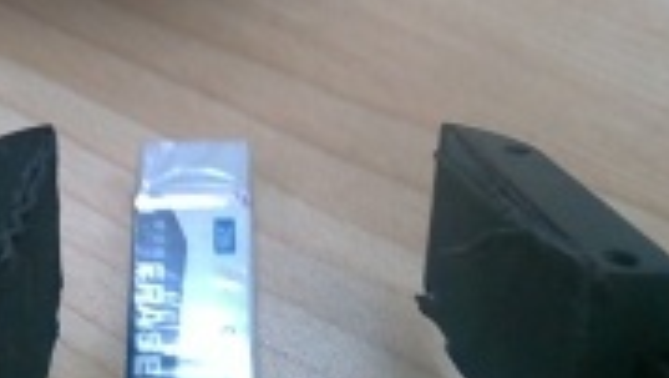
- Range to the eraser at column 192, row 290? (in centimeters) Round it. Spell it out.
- Eleven centimetres
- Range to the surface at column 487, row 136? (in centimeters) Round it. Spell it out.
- Ten centimetres
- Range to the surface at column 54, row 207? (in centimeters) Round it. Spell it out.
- Nine centimetres
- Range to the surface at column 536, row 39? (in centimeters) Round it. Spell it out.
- Fifteen centimetres
